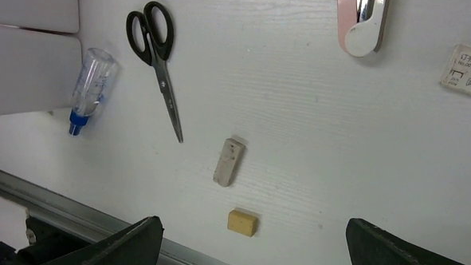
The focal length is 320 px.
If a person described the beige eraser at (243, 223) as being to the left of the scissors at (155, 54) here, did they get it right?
no
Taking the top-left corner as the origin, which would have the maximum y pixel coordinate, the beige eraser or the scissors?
the beige eraser
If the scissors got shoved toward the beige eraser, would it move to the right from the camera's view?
yes
